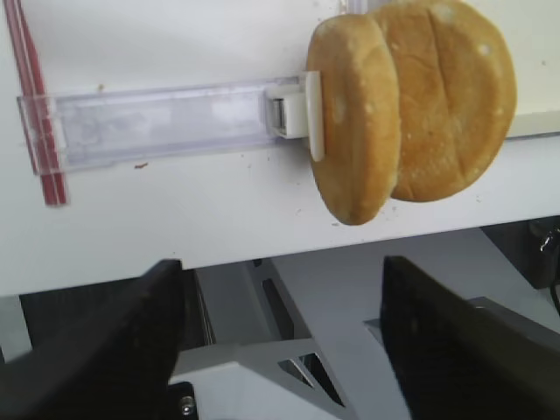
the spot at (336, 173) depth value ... 188 millimeters
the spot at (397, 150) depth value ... 152 millimeters
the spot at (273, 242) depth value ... 258 millimeters
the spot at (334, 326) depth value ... 498 millimeters
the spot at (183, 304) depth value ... 119 millimeters
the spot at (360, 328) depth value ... 495 millimeters
